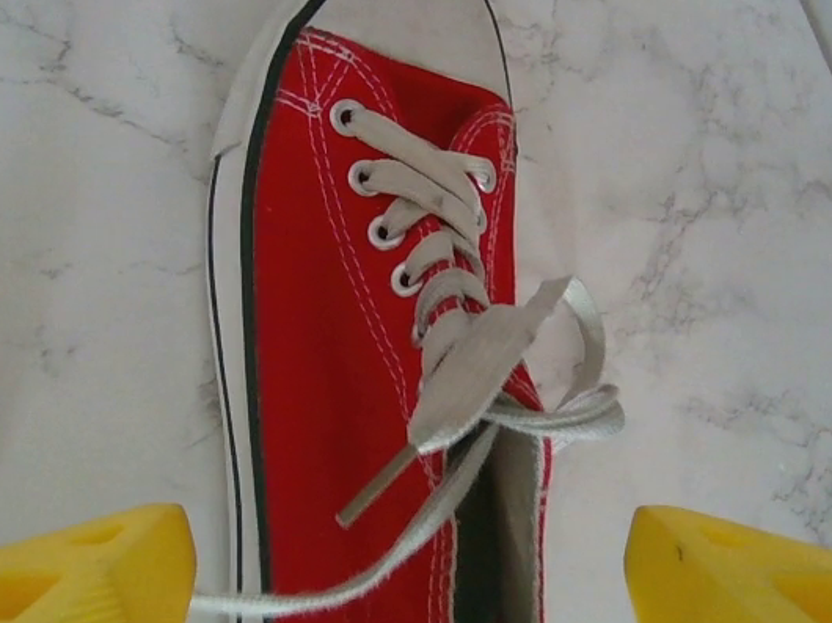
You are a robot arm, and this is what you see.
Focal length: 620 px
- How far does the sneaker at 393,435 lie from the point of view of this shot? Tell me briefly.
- Roughly 0.137 m.
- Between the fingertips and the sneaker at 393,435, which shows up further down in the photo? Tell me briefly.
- The fingertips are further down in the photo.
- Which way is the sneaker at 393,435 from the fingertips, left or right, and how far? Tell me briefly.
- Something like 0.004 m left.
